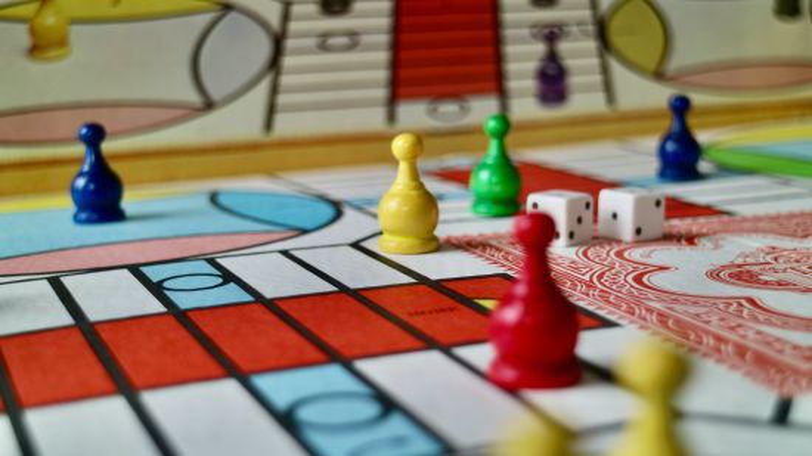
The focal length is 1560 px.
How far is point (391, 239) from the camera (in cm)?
32.2
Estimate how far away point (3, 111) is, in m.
0.42
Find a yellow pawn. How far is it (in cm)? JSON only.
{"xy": [408, 204], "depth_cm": 32.0}
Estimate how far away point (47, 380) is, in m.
0.25
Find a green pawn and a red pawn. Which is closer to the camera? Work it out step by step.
Green pawn: at (495, 174), depth ≈ 35.6 cm
Red pawn: at (535, 319), depth ≈ 24.1 cm
Compare the depths: 24.1 < 35.6
Closer: red pawn
